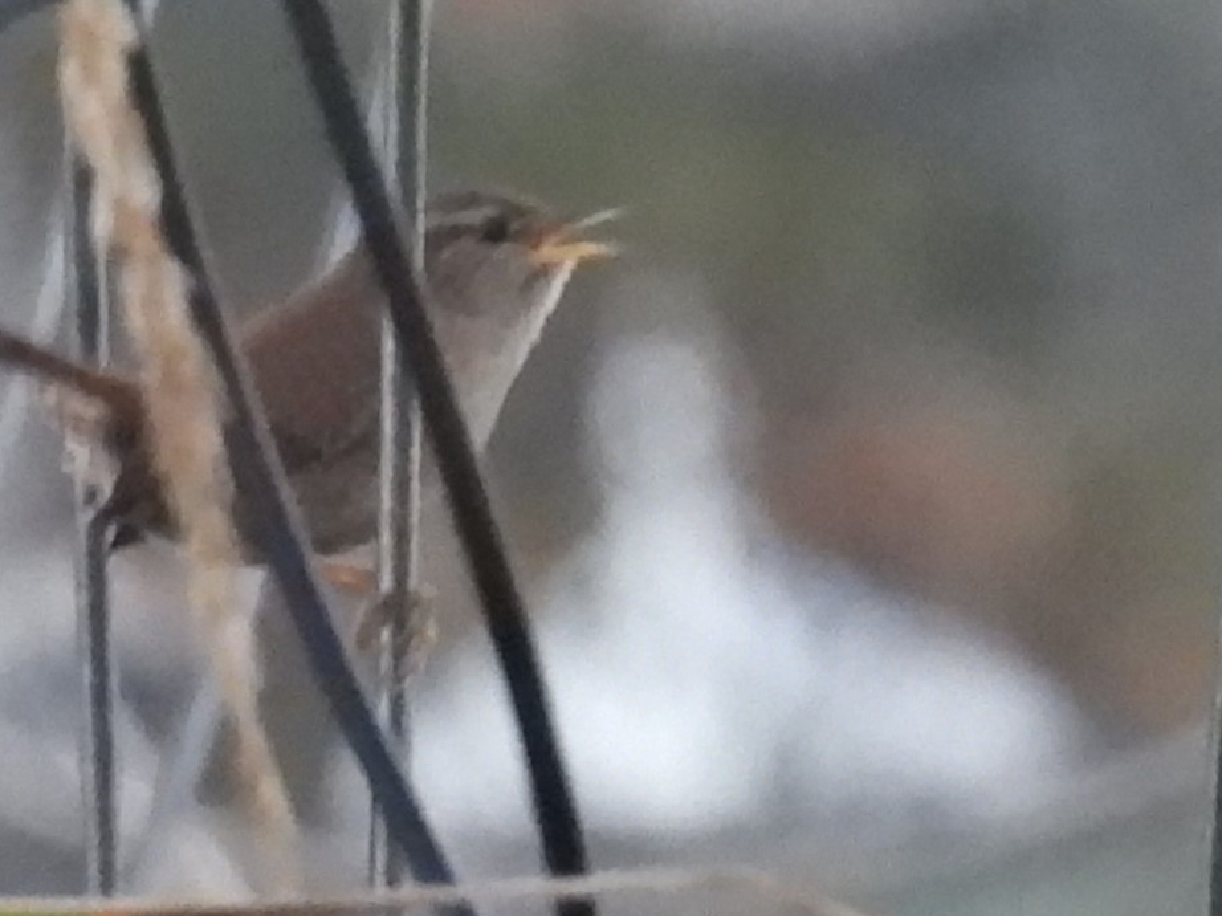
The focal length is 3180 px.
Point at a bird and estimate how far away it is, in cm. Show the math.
Location: (342, 369)
Edges: (108, 454), (611, 251)
Size in pixels = sqrt((611 - 108)**2 + (454 - 251)**2) = 542 px
Real size ~ 7.8 cm
Depth = focal length * real size / size in pixels = 3180 * 7.8 / 542 = 45.8 cm
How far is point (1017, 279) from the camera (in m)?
0.67
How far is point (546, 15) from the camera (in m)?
0.65
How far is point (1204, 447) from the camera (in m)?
0.66
